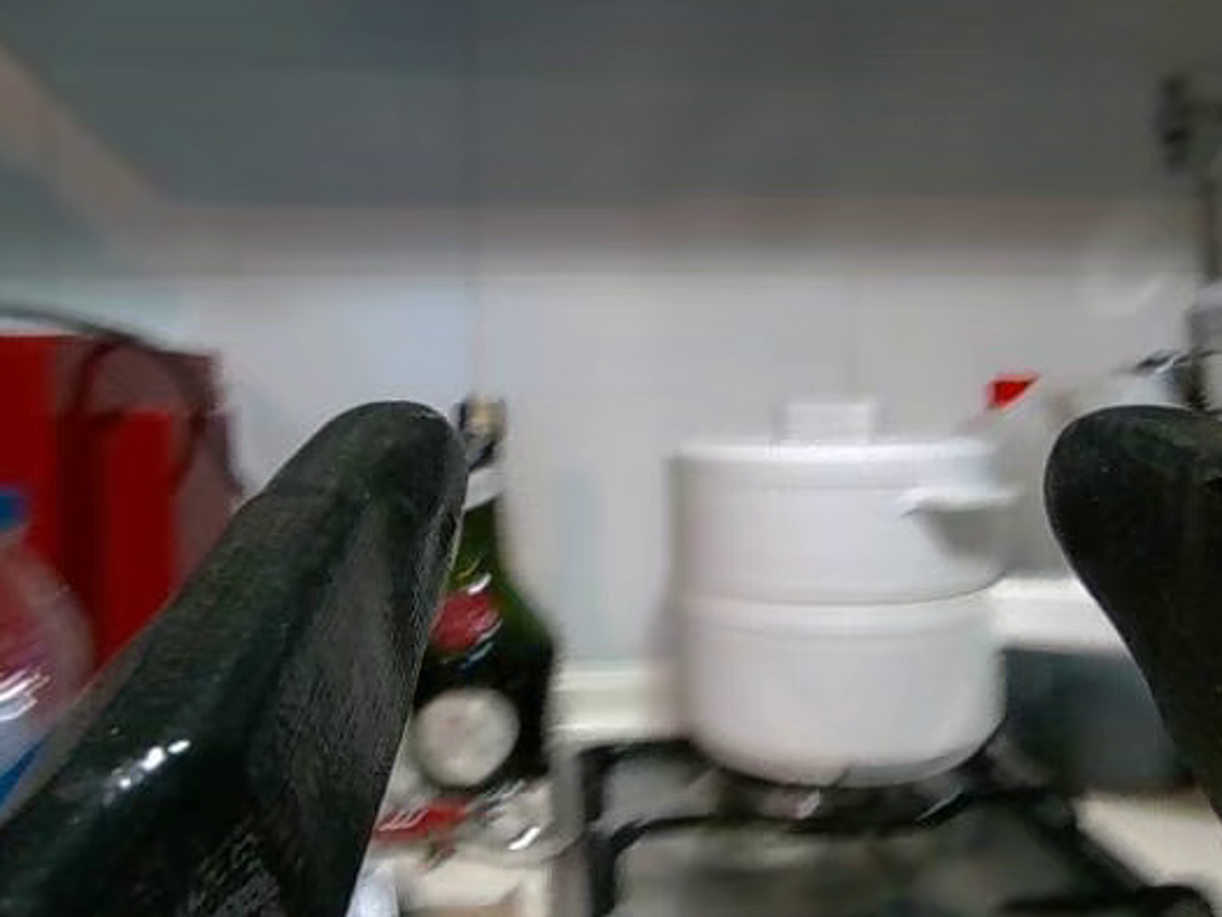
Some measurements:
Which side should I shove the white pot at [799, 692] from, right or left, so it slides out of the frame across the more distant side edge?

Right

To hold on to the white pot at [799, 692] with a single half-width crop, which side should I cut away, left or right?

Left

